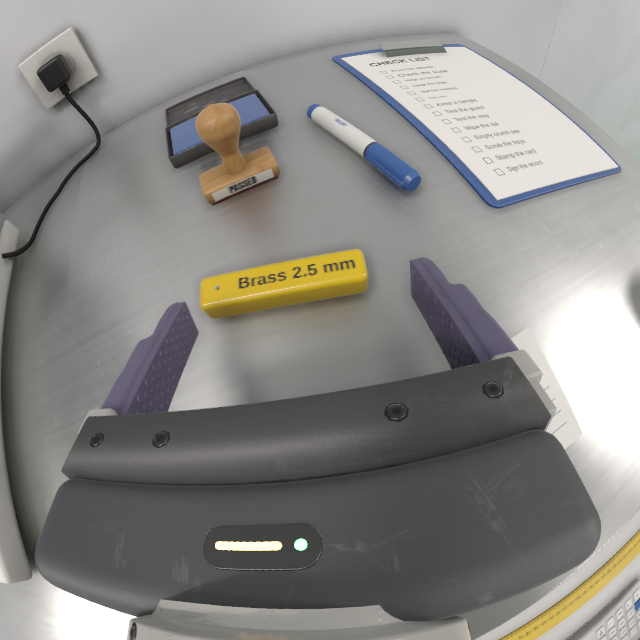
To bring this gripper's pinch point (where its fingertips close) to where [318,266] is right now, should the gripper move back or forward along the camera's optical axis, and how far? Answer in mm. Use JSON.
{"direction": "forward", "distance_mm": 28}

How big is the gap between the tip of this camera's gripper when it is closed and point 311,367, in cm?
4.6

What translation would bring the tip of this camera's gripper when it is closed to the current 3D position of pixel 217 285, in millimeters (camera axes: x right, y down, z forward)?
(-50, -10, 30)

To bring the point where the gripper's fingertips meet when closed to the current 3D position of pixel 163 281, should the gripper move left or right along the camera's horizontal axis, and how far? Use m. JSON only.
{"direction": "left", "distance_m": 0.103}

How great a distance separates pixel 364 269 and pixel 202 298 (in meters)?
0.095

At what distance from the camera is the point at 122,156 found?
29.7cm

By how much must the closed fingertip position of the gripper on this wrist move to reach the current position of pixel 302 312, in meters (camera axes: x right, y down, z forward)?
(0.000, 0.006, 0.040)

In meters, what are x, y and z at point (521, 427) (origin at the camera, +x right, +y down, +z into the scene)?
(0.037, 0.020, 0.049)

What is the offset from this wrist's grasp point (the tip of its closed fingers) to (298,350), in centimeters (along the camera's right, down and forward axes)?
(-0.1, 2.8, 3.1)

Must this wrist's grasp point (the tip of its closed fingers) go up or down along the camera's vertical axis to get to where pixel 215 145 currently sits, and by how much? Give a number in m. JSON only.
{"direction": "up", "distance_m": 0.110}

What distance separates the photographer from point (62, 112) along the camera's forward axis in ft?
0.886

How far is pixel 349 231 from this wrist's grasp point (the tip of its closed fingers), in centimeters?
8.3

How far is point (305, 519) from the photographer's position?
0.043m

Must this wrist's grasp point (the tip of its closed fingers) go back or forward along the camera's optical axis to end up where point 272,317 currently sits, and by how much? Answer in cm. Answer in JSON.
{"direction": "forward", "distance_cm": 4.1}

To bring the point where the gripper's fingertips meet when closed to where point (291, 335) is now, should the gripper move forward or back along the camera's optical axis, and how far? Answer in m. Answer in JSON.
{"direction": "forward", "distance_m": 0.035}

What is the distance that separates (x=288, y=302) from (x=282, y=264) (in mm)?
22

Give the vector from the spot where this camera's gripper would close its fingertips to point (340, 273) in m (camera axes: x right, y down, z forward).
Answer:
(0.022, -0.015, 0.024)

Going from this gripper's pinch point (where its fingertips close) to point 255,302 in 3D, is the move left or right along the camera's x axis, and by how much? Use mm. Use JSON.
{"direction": "left", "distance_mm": 26}

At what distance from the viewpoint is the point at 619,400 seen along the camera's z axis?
0.143m

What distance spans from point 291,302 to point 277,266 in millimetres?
23
